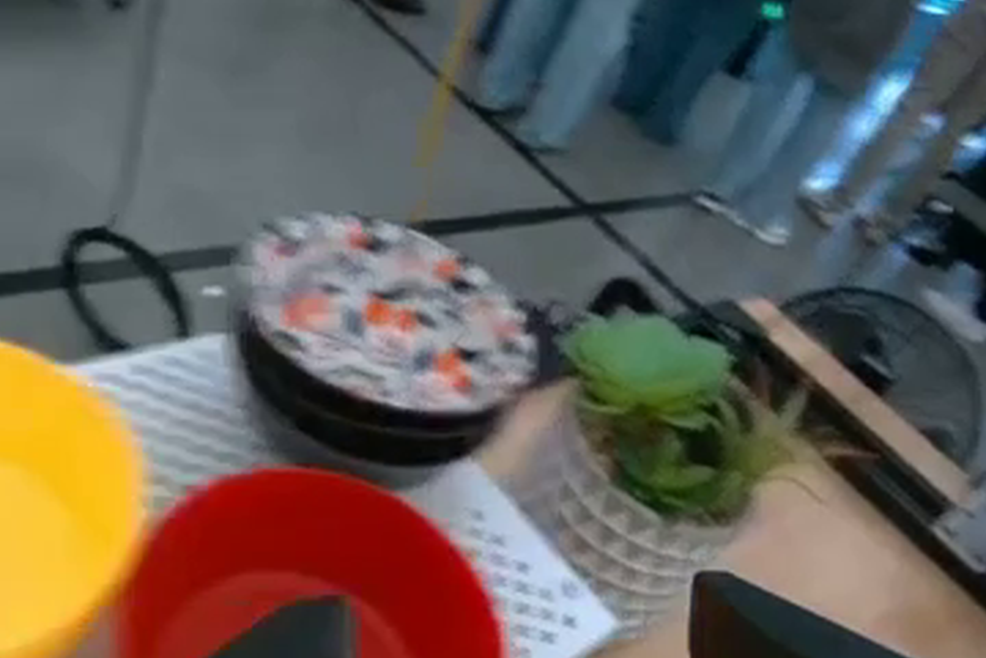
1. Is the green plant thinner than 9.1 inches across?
yes
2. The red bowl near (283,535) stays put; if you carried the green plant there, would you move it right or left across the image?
left
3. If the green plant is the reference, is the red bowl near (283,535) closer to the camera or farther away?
closer
